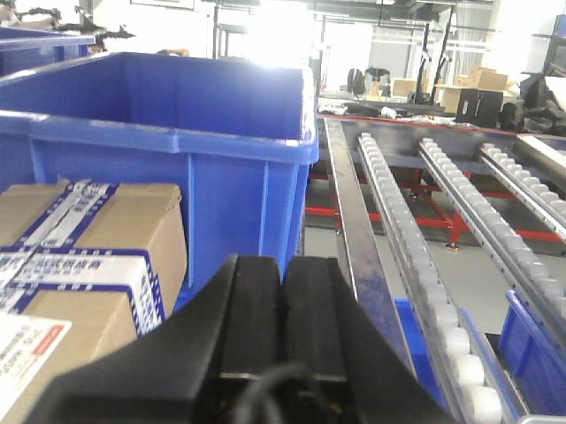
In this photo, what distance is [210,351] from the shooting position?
74mm

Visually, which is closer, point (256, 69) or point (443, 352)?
point (443, 352)

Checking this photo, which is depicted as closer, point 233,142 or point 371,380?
point 371,380

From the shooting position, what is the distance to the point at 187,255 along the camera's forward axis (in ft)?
1.352

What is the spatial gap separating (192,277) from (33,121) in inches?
7.53

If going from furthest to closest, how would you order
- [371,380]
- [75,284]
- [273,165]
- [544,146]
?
[544,146] > [273,165] > [75,284] > [371,380]

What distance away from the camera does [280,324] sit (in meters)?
0.091

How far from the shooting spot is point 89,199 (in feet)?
1.196

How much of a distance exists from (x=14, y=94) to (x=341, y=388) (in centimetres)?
50.7

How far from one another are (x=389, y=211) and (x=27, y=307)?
22.37 inches

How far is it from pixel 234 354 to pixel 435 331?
43.0 cm

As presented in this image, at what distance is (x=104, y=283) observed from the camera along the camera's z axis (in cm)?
29.0

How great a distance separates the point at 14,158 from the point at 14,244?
10.0 centimetres

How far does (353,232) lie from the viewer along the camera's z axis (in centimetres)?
53.8

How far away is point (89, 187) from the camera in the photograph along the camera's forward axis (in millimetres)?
378

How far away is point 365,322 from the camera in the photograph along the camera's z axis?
3.57 inches

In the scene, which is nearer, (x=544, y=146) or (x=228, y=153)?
(x=228, y=153)

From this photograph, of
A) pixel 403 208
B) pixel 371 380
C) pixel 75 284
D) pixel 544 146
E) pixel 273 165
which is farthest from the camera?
pixel 544 146

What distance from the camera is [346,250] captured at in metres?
0.502

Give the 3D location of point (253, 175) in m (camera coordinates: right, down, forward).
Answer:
(-0.016, -0.015, 0.367)

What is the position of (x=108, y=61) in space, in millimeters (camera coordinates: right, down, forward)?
(-265, -214, 712)

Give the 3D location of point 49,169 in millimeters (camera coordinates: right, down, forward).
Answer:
(-193, -21, 381)

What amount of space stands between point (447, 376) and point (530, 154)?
733mm
